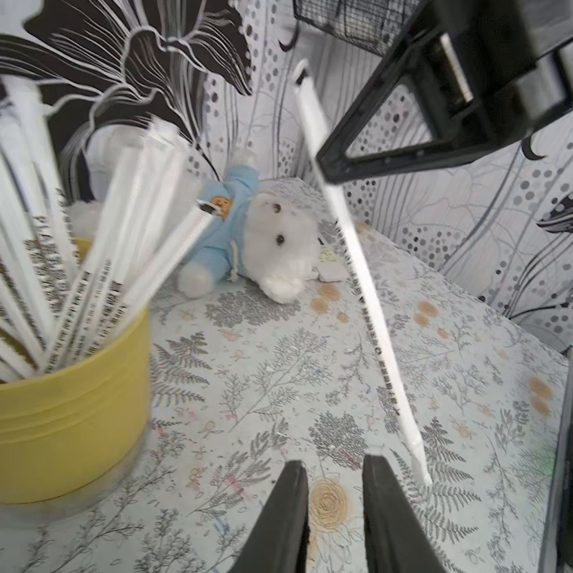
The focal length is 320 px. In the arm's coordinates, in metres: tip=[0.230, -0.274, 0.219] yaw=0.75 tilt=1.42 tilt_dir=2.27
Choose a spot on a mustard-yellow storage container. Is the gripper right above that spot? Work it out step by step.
Mustard-yellow storage container: at (27, 438)
Spot straight below the gripper: below the picture
Offset right in the picture ~ -0.127 m
Offset up in the picture ~ 0.042 m
Picture right, in the arm's axes = (cos(yaw), sin(yaw)) = (cos(0.75), sin(0.75)) = (0.732, 0.682)
Picture up, in the arm's axes = (-sin(yaw), cos(yaw)) = (-0.682, 0.732)
Move = offset right * picture right + offset up * picture up = -0.127 * (0.732, 0.682) + 0.042 * (-0.682, 0.732) = (-0.122, -0.056) m
Goal = tip + move = (0.230, -0.274) + (-0.122, -0.056) = (0.108, -0.330) m
Distance to move = sqrt((-0.122)**2 + (-0.056)**2) = 0.134 m
Lined up (within 0.02 m)? 0.134 >= 0.02, so no
